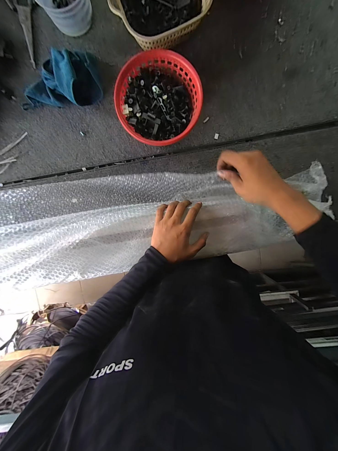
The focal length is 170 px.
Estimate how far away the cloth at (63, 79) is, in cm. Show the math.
Opposite edges: (24, 93), (103, 93)
Actual size ≈ 18.7 cm
Size in the image = 103 − 24 = 79 px
Depth = focal length × actual size ÷ size in the image = 170 × 18.7 ÷ 79 = 40.2 cm
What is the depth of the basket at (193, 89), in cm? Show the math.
Opposite edges: (158, 49), (158, 146)
Actual size ≈ 23.5 cm
Size in the image = 146 − 49 = 97 px
Depth = focal length × actual size ÷ size in the image = 170 × 23.5 ÷ 97 = 41.2 cm
